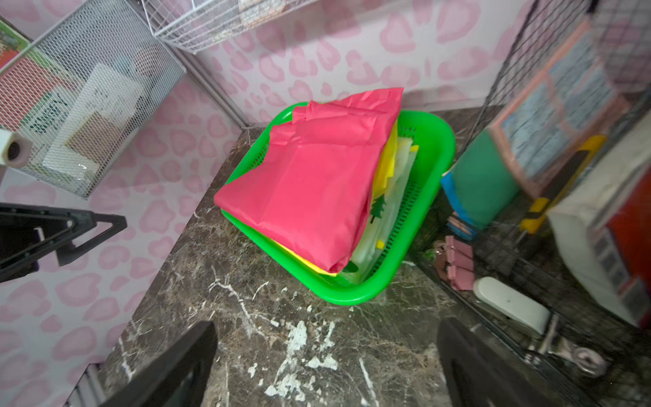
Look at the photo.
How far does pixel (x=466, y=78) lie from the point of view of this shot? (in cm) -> 41.3 cm
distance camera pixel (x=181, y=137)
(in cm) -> 66.0 cm
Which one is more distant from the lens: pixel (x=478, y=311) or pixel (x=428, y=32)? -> pixel (x=428, y=32)
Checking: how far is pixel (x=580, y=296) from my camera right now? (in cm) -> 23.4 cm
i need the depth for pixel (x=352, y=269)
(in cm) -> 32.6 cm
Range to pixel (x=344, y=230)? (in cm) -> 26.7 cm
